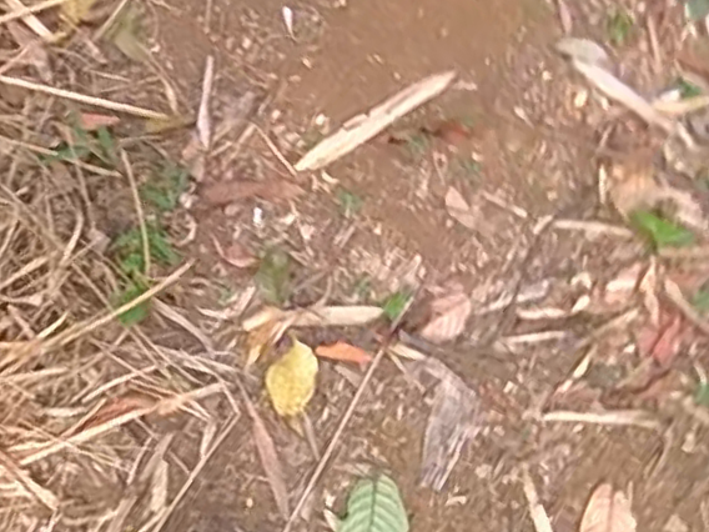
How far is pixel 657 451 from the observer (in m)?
0.888

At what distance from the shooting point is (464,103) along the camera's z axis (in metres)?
1.067

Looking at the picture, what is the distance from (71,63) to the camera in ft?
3.930

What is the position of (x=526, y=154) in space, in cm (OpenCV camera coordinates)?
(23.8, -15.5, 103.3)

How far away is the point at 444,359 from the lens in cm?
96.3

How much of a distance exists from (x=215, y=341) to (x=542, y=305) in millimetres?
423

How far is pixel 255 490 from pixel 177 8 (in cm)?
74.8

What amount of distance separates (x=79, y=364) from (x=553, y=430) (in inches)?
23.63

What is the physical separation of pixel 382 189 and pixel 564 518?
48.4cm

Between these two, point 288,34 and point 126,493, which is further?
point 288,34

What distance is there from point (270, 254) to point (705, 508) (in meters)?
0.628

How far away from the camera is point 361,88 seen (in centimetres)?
110.2

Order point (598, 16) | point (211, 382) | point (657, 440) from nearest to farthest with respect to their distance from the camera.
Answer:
point (657, 440)
point (211, 382)
point (598, 16)

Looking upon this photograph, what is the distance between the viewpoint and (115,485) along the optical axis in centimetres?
95.5

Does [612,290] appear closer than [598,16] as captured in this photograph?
Yes

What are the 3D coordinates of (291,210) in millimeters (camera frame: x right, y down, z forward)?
(-85, -78, 1070)

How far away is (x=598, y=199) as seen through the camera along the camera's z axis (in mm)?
1008

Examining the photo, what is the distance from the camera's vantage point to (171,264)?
39.08 inches

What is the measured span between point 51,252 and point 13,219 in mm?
81

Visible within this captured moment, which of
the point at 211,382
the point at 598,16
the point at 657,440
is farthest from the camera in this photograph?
the point at 598,16

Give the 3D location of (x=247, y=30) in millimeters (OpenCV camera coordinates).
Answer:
(-162, -365, 1190)

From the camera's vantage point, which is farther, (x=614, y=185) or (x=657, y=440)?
(x=614, y=185)

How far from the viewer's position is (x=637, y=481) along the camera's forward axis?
88.6 centimetres
